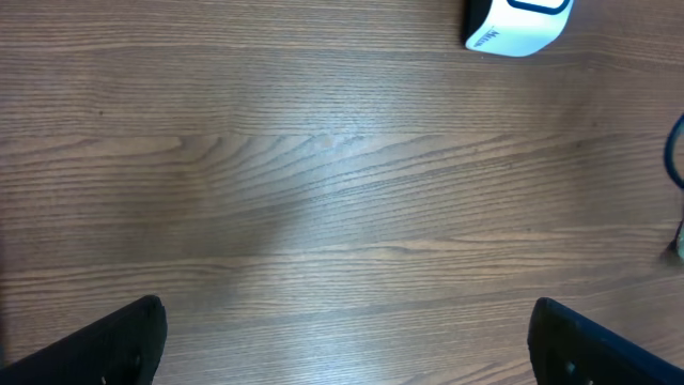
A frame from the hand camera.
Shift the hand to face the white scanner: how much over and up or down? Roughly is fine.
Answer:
Right: 0.17m, then up: 0.07m
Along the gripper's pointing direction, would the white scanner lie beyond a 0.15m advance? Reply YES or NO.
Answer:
YES
